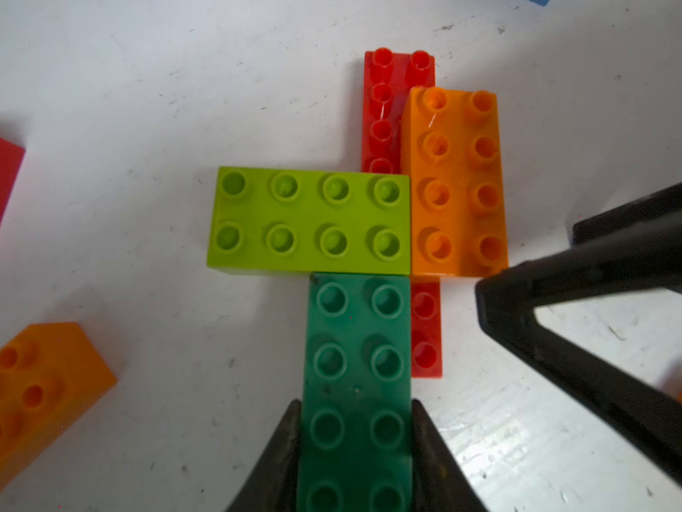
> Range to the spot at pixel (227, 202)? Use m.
Roughly 0.094 meters from the viewpoint.
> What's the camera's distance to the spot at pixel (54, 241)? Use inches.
Around 5.3 inches.
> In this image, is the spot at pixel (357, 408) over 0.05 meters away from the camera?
Yes.
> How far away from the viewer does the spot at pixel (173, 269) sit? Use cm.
13.2 centimeters from the camera.
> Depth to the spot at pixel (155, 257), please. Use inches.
About 5.3 inches.
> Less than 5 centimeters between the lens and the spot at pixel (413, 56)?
No.
